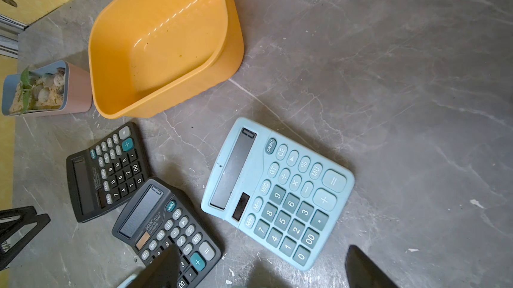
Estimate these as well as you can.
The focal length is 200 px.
Robot gripper question: is the shallow orange-yellow plastic storage box at pixel 166,41 more than 20 inches from the fingertips in a straight line? Return a boolean.
False

left or right: which way must the boxed black calculator at pixel 158,223 be moved to line up with the gripper?
Right.

Imagine someone sliding the pale blue calculator at pixel 277,190 over to the boxed black calculator at pixel 158,223. Right or left, in the image?
Left.

Measured from the pale blue calculator at pixel 277,190, is the shallow orange-yellow plastic storage box at pixel 166,41 up or down in the camera frame?
Up.

On screen, must the shallow orange-yellow plastic storage box at pixel 166,41 move down or up to reach the boxed black calculator at pixel 158,223?
Down.

fingertips past the pale blue calculator at pixel 277,190 after moving the gripper 3 inches forward? Return a boolean.
False

Would the fingertips stop short of being level with the boxed black calculator at pixel 158,223 if the gripper moved 4 inches the way it points? Return a boolean.
True

